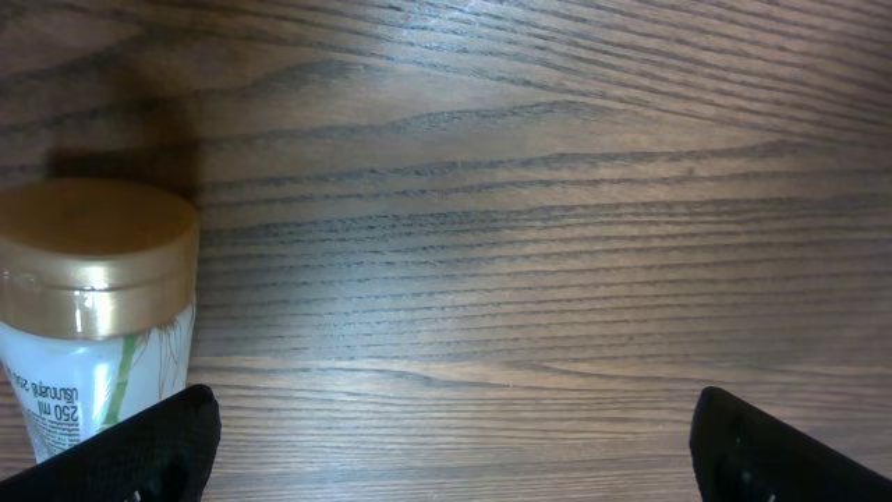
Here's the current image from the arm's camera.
Give the straight-line distance between the gold cap at pixel (98, 234) and the tool tip. Measure in centimetres. Tell me briefly.
The Euclidean distance from the gripper fingertips to the gold cap at pixel (98, 234) is 9.8cm.
